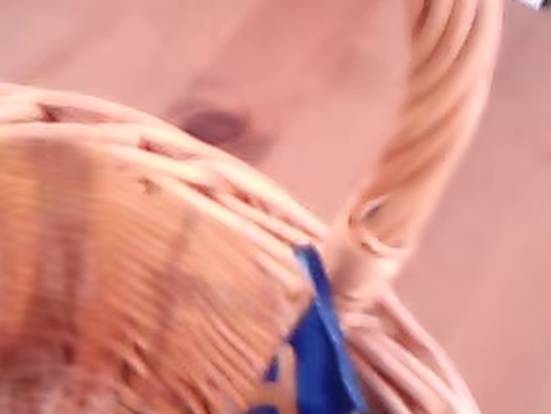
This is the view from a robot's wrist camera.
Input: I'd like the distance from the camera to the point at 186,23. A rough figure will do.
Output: Roughly 417 millimeters.
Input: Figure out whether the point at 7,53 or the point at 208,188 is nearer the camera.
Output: It looks like the point at 208,188 is nearer.
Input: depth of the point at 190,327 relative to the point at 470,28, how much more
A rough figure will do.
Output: 127 millimeters more distance.
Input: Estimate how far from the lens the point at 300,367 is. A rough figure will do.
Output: Roughly 168 millimeters.
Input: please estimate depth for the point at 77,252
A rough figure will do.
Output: About 266 millimeters.
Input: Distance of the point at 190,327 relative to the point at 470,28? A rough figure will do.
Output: I'd say 151 millimeters.
